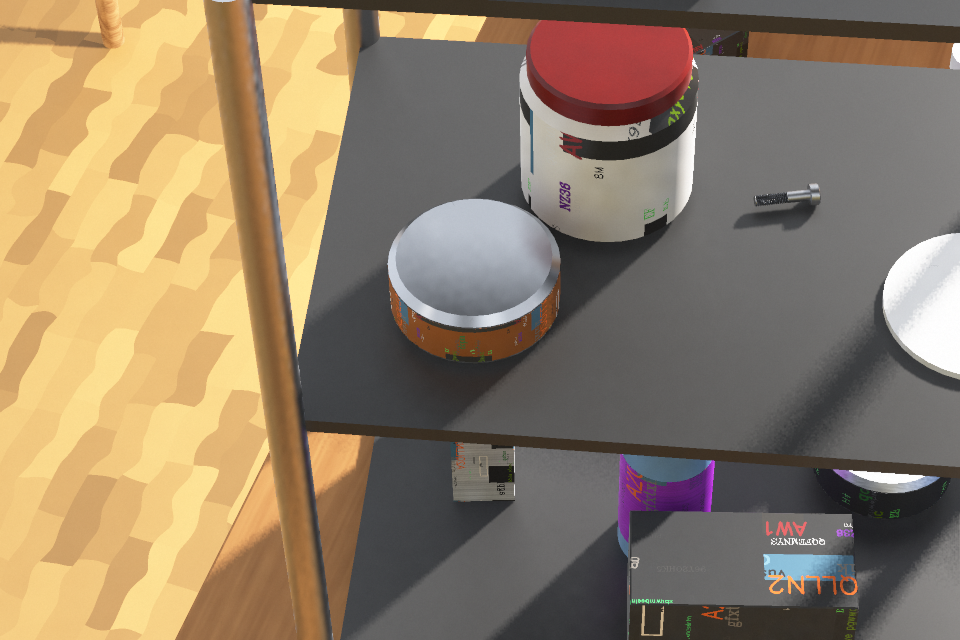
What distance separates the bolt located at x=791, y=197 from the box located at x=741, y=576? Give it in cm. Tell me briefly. 23 cm
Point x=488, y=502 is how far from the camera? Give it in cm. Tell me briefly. The depth is 149 cm.
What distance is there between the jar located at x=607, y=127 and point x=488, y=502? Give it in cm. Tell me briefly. approx 37 cm
